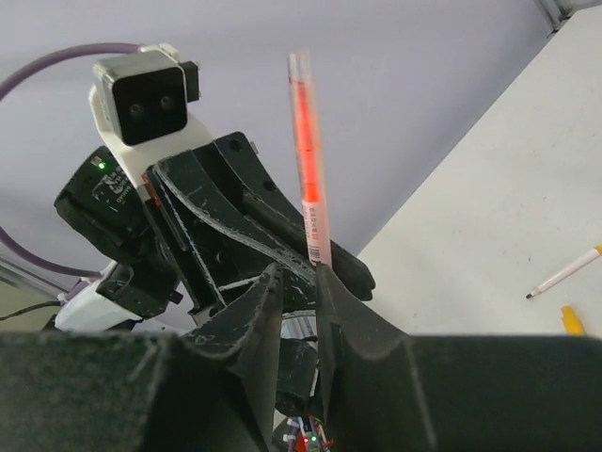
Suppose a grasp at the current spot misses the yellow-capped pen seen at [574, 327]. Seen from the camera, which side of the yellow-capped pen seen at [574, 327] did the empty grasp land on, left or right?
left
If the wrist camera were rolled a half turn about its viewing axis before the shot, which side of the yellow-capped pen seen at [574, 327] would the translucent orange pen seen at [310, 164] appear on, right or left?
right
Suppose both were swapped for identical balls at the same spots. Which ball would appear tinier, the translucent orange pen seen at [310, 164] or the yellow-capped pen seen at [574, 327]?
the yellow-capped pen
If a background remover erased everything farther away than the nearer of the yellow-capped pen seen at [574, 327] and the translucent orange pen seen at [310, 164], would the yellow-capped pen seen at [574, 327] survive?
no
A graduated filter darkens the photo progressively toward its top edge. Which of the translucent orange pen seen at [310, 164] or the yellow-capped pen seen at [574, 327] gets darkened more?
the translucent orange pen
